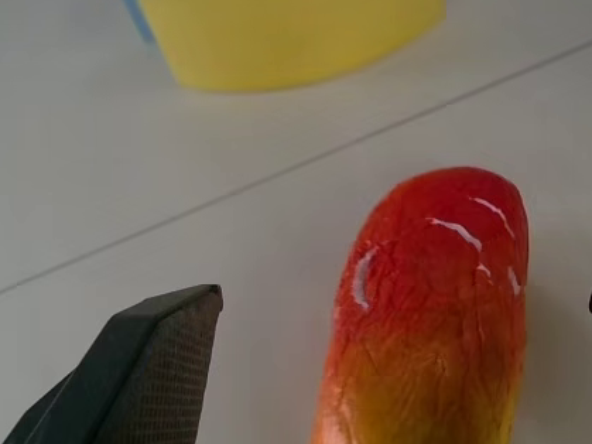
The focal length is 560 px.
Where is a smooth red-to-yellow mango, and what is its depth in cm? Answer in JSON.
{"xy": [423, 368], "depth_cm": 11.9}
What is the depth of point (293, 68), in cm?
26.2
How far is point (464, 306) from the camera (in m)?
0.127
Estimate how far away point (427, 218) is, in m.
0.145
